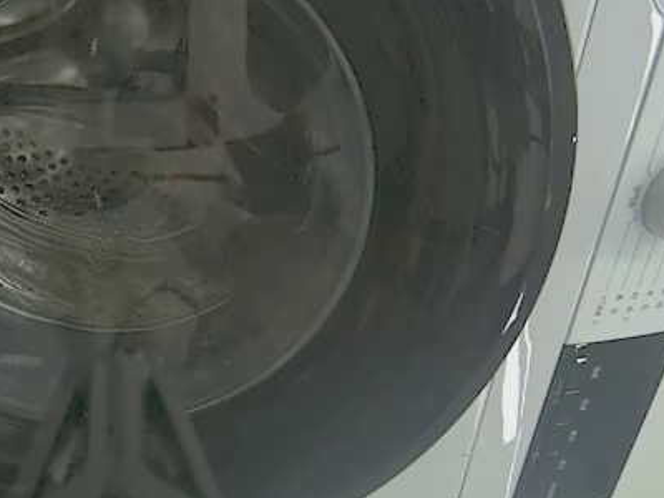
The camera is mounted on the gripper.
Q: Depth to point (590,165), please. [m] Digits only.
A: 0.486
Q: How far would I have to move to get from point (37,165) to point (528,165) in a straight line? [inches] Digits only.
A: 10.7
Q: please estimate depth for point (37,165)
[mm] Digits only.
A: 475
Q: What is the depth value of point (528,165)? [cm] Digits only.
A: 43.1
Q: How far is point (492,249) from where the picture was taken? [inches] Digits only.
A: 17.7
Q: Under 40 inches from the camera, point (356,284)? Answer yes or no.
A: Yes
